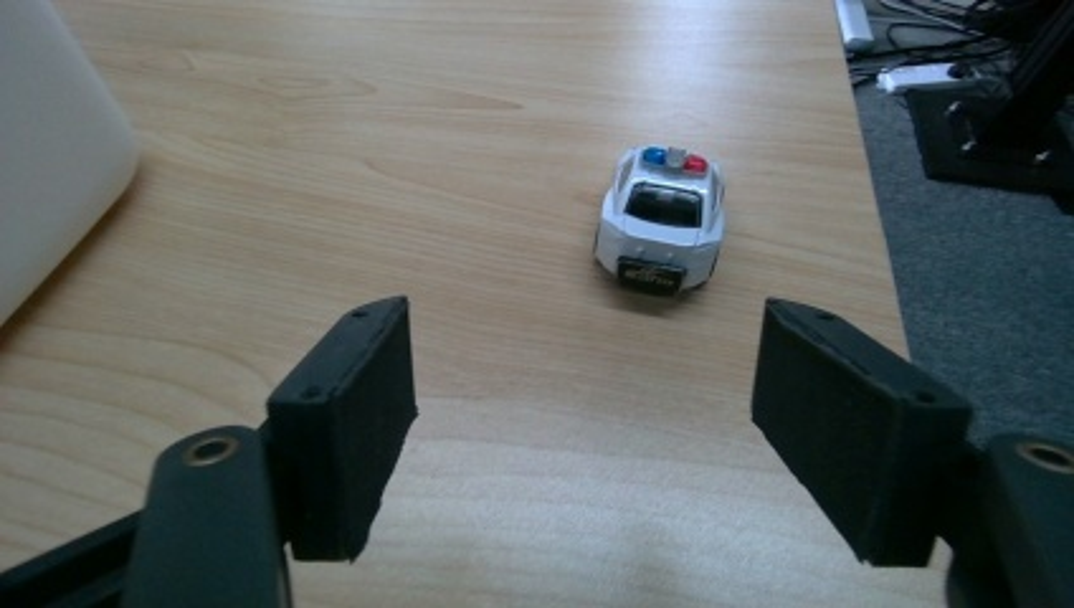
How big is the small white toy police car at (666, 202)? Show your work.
Real size ≈ 4.5 cm
Opposite edges: (647, 289), (678, 151)
Apparent size = √((678 - 647)² + (289 - 151)²) = 141 px
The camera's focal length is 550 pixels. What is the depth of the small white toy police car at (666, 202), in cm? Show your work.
Distance = focal length × real size / apparent size = 550 × 4.5 / 141 = 17.6 cm
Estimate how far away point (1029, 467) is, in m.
0.060
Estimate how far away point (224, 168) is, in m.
0.233
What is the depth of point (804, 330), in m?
0.088
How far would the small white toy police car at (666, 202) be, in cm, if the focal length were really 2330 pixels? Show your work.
Distance = focal length × real size / apparent size = 2330 × 4.5 / 141 = 74.4 cm
